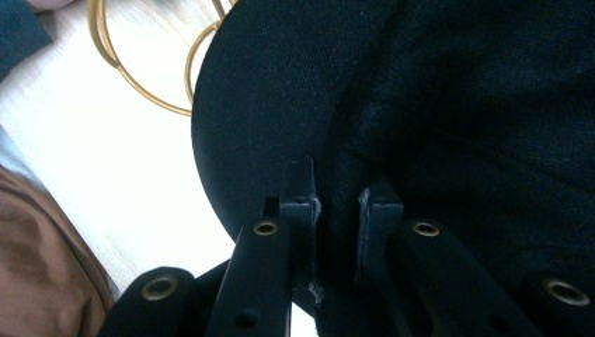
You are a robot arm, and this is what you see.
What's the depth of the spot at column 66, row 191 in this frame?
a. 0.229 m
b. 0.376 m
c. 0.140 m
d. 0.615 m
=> b
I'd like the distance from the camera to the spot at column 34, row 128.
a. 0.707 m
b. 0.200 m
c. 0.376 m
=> c
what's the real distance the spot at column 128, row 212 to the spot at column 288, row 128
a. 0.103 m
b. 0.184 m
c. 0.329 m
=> c
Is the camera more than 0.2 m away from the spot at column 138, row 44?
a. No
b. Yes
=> b
